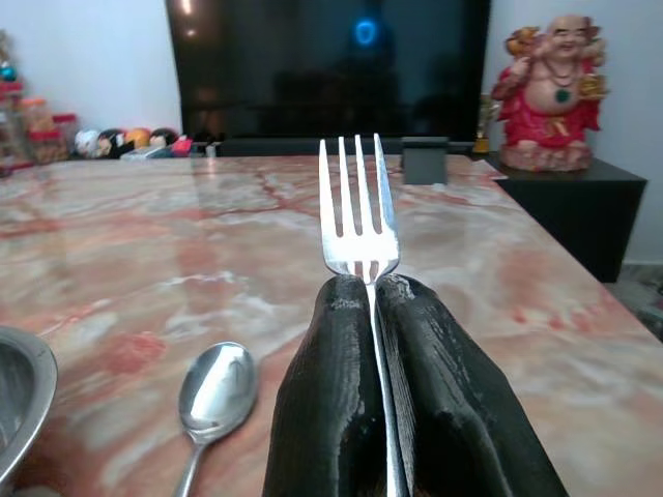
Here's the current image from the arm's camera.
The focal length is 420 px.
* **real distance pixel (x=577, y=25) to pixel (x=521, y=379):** 139.7 cm
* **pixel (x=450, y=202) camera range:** 55.5 cm
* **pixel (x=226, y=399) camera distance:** 21.6 cm
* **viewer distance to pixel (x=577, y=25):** 125.3 cm
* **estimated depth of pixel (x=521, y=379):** 24.5 cm
